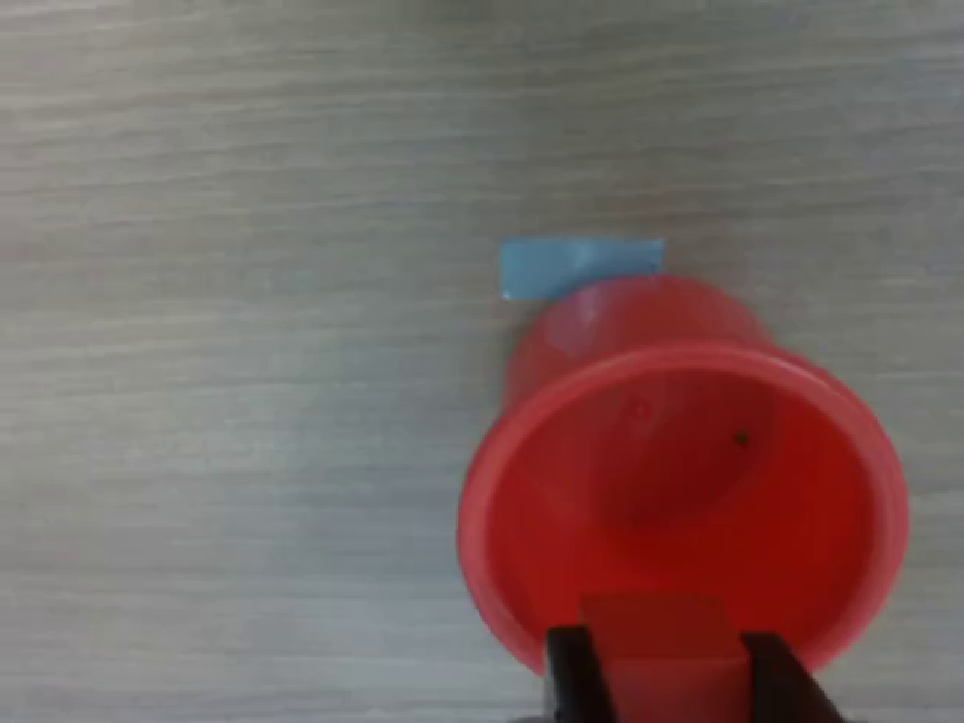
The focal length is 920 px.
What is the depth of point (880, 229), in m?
0.245
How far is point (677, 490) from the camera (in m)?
0.272
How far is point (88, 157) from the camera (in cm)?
24.7
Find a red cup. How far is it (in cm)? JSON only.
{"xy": [665, 452], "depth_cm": 26.9}
